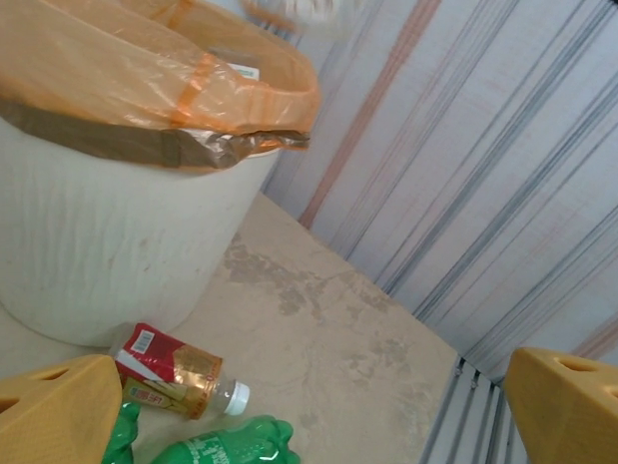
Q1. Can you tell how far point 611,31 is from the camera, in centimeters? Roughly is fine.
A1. About 51 cm.

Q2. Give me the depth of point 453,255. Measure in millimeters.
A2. About 690 mm.

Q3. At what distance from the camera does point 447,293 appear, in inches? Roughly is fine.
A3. About 28 in.

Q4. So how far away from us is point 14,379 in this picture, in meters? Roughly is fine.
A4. About 0.08 m.

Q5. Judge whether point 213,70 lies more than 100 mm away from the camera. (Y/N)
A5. Y.

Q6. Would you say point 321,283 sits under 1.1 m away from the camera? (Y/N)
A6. Y.

